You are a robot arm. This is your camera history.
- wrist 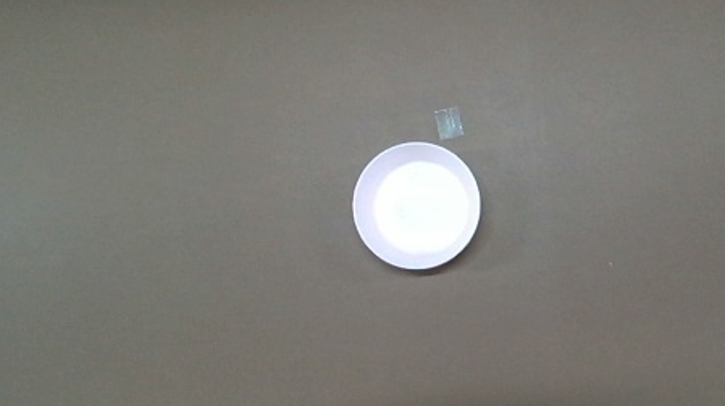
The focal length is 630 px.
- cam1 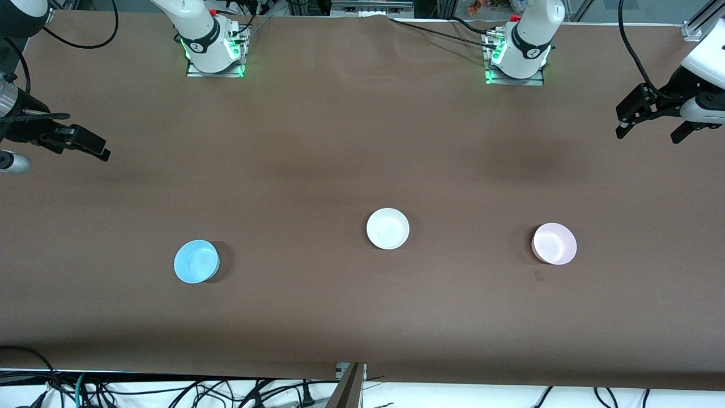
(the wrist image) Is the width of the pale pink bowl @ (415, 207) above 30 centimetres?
no
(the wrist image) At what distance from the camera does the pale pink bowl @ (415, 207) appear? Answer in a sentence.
Its depth is about 62.7 centimetres.
